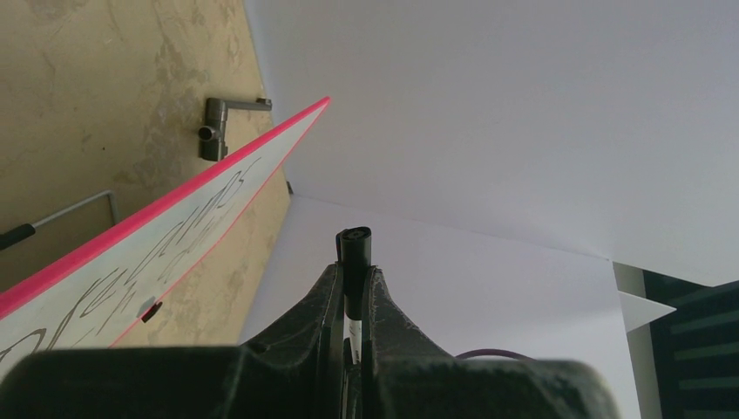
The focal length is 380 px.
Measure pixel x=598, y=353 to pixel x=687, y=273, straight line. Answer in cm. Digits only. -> 35.6
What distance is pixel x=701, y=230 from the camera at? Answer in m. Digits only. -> 0.822
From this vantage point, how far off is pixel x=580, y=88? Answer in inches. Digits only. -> 23.4
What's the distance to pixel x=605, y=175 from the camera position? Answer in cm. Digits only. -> 74.2
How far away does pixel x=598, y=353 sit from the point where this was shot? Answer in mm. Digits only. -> 884
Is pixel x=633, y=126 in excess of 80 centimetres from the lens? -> no
